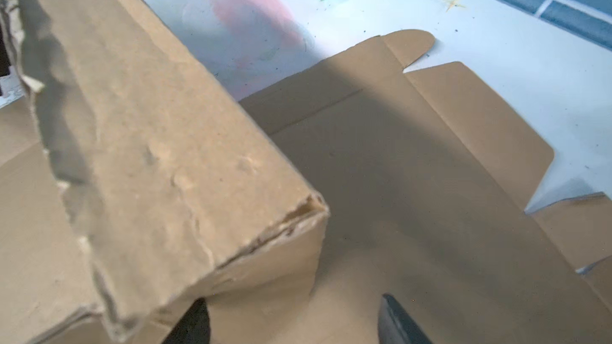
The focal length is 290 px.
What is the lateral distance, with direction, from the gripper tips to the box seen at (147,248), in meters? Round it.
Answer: 0.04 m to the left
